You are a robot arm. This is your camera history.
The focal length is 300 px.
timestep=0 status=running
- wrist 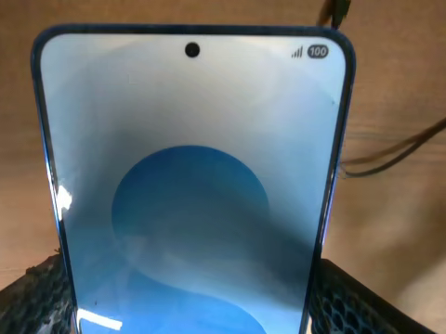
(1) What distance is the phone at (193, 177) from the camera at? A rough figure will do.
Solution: 8 centimetres
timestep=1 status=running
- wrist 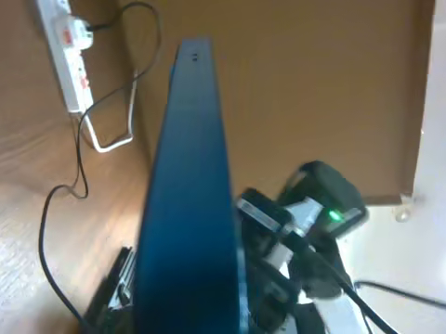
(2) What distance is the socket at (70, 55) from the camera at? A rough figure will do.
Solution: 49 centimetres
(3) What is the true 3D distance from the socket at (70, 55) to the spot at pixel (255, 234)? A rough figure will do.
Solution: 45 centimetres
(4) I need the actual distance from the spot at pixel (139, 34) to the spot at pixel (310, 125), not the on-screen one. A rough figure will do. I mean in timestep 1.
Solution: 55 centimetres
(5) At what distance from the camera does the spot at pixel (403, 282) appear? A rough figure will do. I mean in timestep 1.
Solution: 278 centimetres
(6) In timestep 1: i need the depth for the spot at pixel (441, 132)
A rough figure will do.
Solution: 235 centimetres
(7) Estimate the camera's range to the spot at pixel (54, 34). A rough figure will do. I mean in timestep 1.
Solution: 47 centimetres
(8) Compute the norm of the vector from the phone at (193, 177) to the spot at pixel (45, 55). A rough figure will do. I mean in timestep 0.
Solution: 5 centimetres
